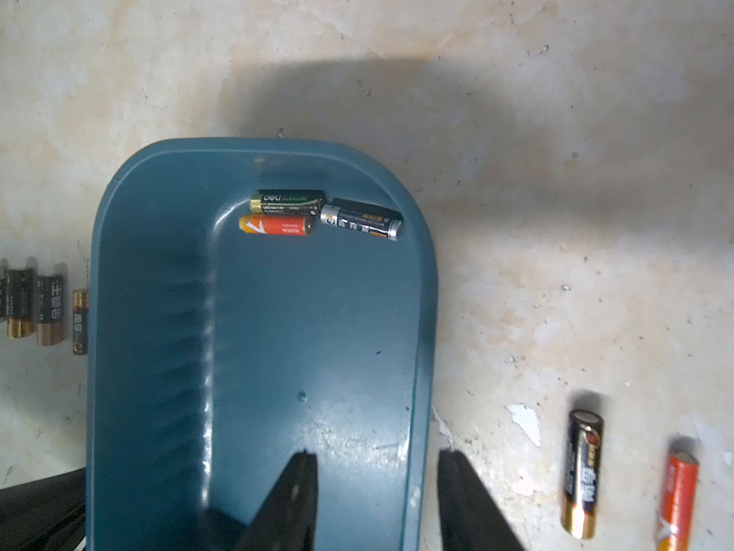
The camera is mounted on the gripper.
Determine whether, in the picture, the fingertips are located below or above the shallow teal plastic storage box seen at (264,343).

Below.

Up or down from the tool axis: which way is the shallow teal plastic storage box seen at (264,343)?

Down.

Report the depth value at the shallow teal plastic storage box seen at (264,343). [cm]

22.2 centimetres.

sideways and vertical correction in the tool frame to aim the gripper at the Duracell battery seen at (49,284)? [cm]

Left by 23.2 centimetres, then down by 5.1 centimetres.

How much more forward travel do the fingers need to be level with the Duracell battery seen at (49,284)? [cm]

17.5 centimetres.

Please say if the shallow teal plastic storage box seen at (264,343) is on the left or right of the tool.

Left.

